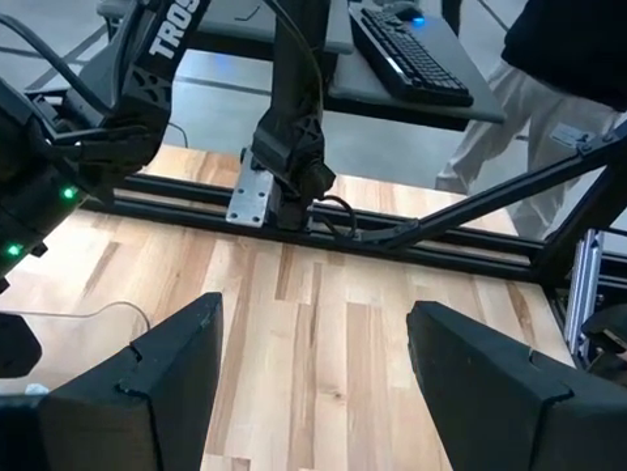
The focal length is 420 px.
> From the viewpoint of this shot, is the surface at (x=457, y=181) under 930 mm away?
no
> Tell me the distance between the camera and the surface at (x=521, y=398).
~66 mm
> How far away does the surface at (x=290, y=96) sit from the point where this was shot?
~445 mm
> Estimate depth: the surface at (x=101, y=209).
~552 mm
> I'd like to know the distance between the surface at (x=246, y=34) and the surface at (x=508, y=363).
~774 mm
> What depth does the camera see the surface at (x=508, y=363) at?
~72 mm
> Find the distance between the surface at (x=243, y=30) and the camera.
~731 mm
> Give the 3D distance separating the surface at (x=457, y=181) and the surface at (x=521, y=398).
~1728 mm
